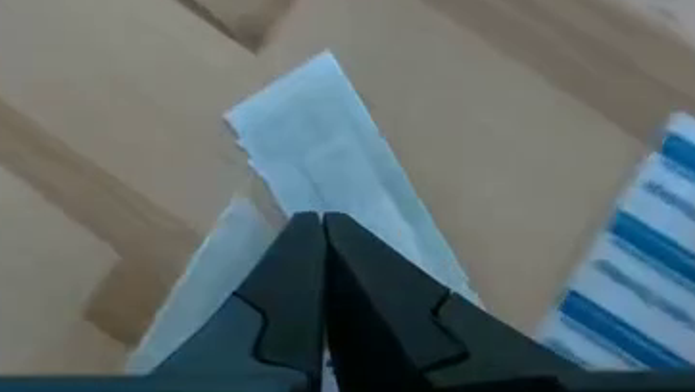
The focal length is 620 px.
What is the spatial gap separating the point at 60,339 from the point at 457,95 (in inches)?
3.20

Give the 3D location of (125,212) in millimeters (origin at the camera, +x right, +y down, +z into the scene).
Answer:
(-39, 3, 108)

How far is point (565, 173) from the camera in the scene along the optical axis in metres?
0.109

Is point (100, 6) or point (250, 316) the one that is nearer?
point (250, 316)

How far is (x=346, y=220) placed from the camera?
0.104m

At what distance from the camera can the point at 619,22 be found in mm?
109

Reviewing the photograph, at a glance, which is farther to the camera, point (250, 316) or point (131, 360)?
point (131, 360)

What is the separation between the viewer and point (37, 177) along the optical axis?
108 mm

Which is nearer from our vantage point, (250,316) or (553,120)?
(250,316)

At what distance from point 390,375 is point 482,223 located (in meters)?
0.043

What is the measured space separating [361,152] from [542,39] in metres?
0.036

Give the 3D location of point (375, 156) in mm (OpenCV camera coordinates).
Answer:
(4, -7, 108)

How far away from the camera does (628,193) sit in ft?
0.358

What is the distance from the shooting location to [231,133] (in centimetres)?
10.8

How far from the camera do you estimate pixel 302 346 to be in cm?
6.5

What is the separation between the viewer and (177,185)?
0.108 metres
